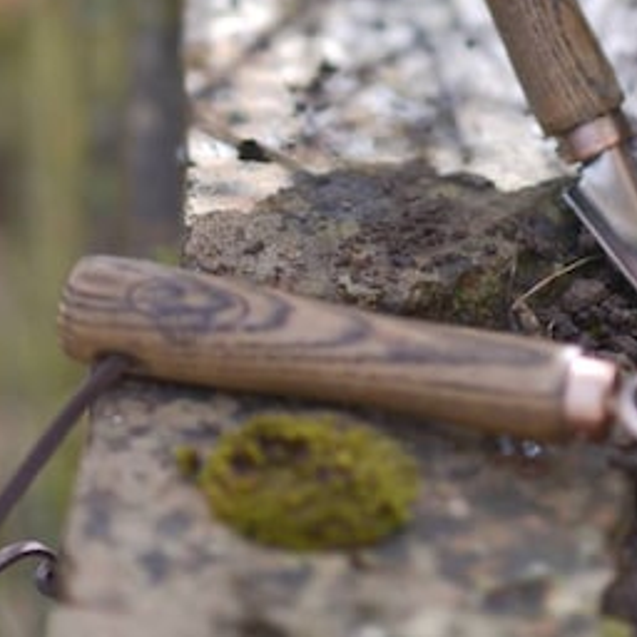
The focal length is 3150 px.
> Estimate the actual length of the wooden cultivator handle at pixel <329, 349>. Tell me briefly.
Around 12.4 cm, longest side.
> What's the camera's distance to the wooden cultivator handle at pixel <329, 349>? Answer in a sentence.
I'd estimate 69.9 cm.
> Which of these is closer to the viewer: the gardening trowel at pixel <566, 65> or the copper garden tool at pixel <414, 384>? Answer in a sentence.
It's the copper garden tool.
